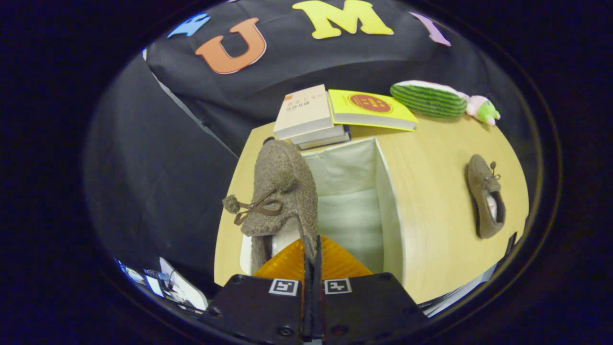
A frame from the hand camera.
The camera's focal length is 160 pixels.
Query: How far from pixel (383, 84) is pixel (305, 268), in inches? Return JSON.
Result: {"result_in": 30.2}
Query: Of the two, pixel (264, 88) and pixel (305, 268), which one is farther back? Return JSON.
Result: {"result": "pixel (264, 88)"}
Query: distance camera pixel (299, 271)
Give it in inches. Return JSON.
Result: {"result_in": 3.4}
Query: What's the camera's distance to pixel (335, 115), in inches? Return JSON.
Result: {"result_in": 14.5}
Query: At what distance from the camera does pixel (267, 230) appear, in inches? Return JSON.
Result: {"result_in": 4.9}
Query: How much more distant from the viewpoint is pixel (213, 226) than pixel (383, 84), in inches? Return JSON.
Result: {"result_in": 7.9}
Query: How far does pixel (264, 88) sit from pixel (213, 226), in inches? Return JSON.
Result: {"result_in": 33.7}
